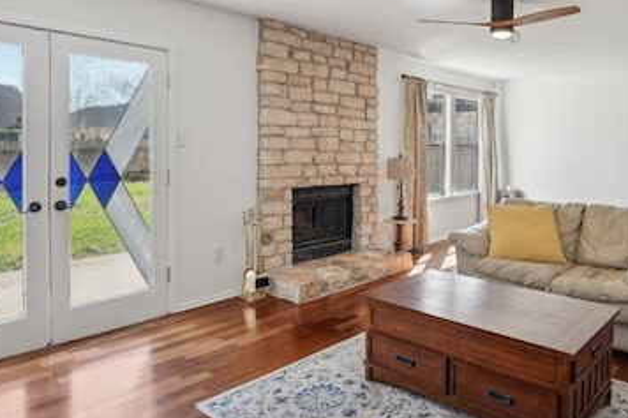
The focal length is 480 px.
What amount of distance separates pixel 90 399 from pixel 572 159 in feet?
21.6

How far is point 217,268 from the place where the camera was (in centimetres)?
454

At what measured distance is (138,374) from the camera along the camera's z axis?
10.6 feet

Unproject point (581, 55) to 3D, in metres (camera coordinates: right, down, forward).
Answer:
(3.25, -1.86, 5.15)

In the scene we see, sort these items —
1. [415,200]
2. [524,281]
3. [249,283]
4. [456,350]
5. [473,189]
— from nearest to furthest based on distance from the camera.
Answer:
[456,350] → [524,281] → [249,283] → [415,200] → [473,189]

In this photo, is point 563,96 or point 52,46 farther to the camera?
point 563,96

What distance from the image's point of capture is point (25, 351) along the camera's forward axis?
12.0 ft

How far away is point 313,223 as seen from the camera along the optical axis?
5.23 meters

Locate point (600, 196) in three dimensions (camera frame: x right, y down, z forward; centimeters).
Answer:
(427, -16, 646)

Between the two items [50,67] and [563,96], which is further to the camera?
[563,96]

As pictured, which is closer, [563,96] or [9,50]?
[9,50]

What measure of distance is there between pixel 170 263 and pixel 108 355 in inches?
33.8

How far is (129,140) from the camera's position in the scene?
3.95 m

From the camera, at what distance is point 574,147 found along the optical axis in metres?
6.67

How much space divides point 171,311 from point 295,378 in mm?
1640

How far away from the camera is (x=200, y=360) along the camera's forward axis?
11.0ft

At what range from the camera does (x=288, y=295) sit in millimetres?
4450

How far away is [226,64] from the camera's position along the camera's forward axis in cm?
433

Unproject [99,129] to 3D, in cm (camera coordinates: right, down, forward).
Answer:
(-150, -60, 381)

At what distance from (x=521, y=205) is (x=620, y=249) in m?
0.85

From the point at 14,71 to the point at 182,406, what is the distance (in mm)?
2347

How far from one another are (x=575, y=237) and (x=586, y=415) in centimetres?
189

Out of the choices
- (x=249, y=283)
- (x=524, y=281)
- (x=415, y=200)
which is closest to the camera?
(x=524, y=281)
